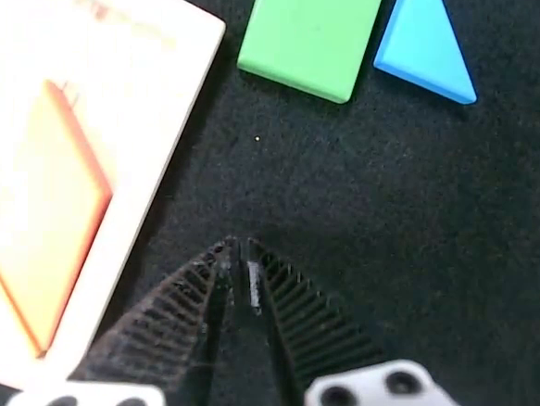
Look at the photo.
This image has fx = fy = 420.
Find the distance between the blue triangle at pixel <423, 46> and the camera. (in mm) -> 129
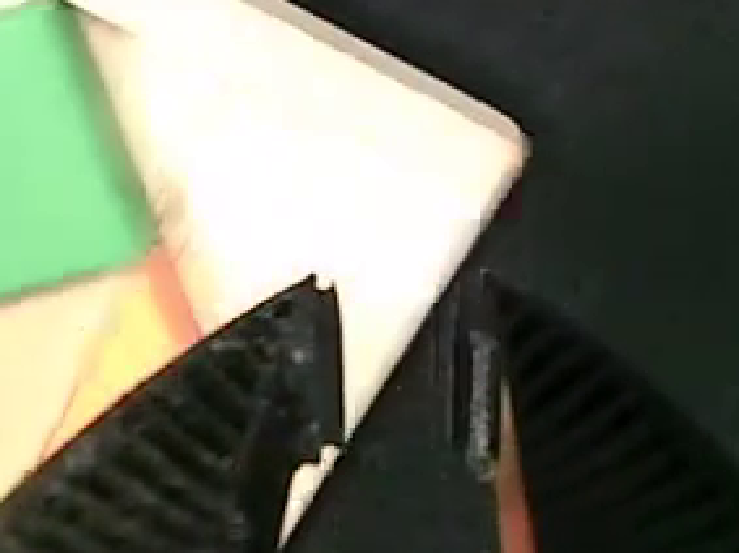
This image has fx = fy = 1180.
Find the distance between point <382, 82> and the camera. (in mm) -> 145
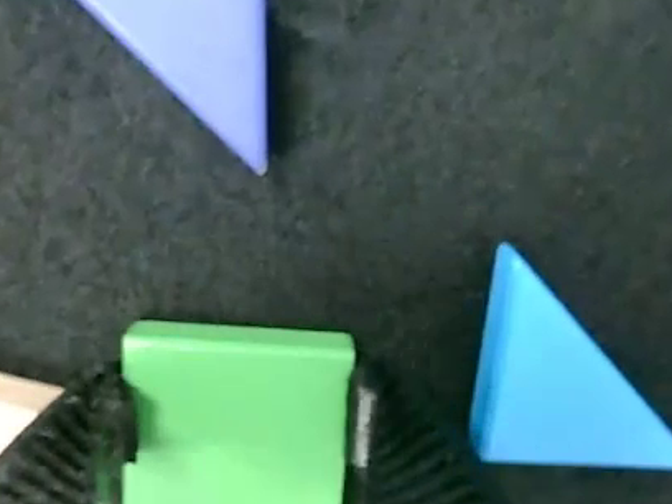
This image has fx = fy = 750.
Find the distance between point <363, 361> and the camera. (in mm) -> 115
